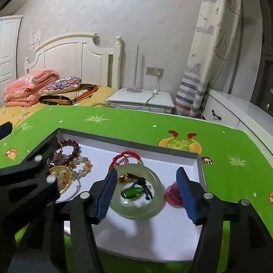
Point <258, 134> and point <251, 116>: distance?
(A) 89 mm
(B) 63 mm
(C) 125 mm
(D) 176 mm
A
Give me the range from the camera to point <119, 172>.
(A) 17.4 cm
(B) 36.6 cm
A
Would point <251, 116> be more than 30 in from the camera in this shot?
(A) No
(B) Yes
A
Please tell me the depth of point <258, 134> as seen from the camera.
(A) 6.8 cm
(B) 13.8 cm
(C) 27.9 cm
C
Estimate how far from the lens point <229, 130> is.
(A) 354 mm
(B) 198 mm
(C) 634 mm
A
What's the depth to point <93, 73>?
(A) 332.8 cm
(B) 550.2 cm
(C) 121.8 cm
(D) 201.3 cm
C
